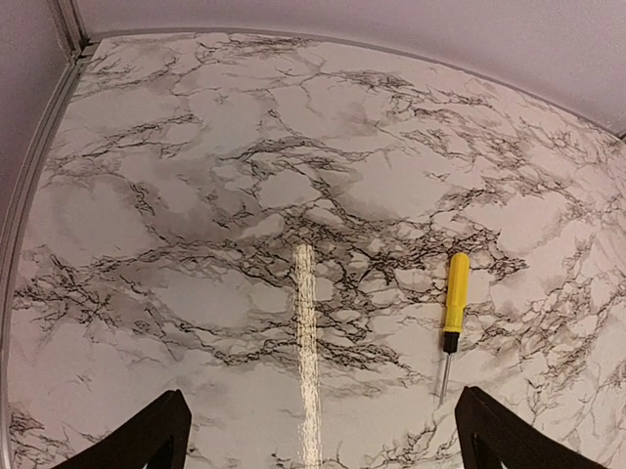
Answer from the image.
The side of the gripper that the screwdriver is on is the right.
